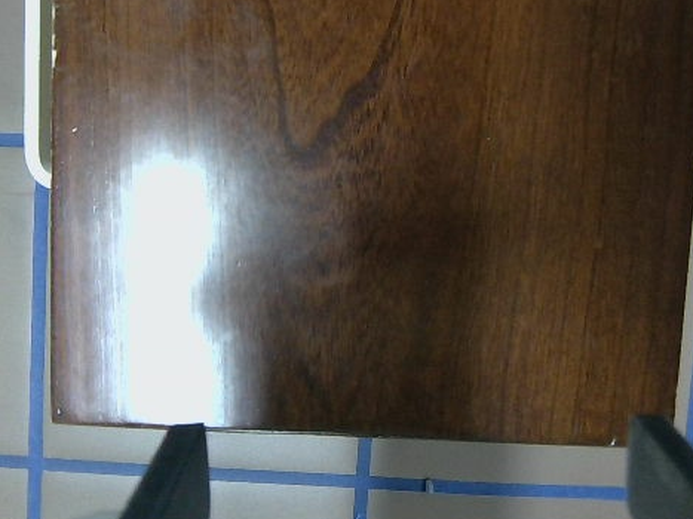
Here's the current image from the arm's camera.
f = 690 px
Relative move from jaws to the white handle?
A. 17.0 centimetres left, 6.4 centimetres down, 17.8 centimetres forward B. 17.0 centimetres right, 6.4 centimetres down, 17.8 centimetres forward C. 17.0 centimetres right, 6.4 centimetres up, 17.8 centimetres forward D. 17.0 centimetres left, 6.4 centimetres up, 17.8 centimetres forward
D

